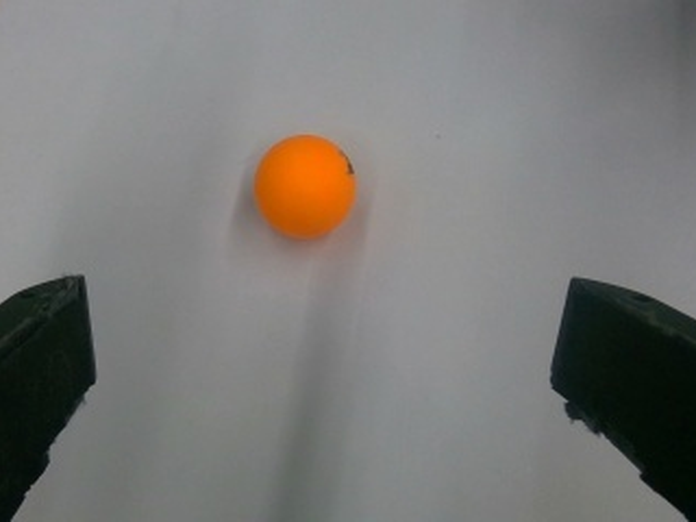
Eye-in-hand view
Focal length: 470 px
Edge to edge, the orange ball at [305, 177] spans 38 millimetres.
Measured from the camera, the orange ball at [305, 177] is 175 millimetres away.
